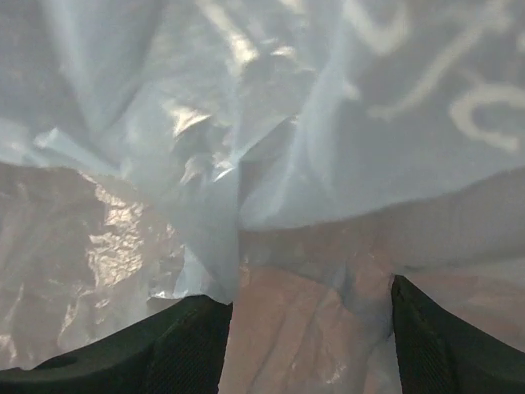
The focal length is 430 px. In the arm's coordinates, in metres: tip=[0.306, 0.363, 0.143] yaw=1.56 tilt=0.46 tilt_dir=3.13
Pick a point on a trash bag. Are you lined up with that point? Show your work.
Trash bag: at (256, 147)
Going straight down, the gripper lands at: (310, 281)
Offset right in the picture ≈ -0.018 m
Offset up in the picture ≈ 0.043 m
Picture right, in the arm's axes = (cos(yaw), sin(yaw)) = (cos(1.56), sin(1.56)) = (0.011, 1.000)
Picture up, in the arm's axes = (-sin(yaw), cos(yaw)) = (-1.000, 0.011)
Move = offset right × picture right + offset up × picture up = -0.018 × (0.011, 1.000) + 0.043 × (-1.000, 0.011) = (-0.043, -0.018) m
Target = tip + move = (0.306, 0.363) + (-0.043, -0.018) = (0.263, 0.345) m
Length of the move = √((-0.043)² + (-0.018)²) = 0.047 m
Lined up (within 0.02 m)? 0.047 ≥ 0.02, so no
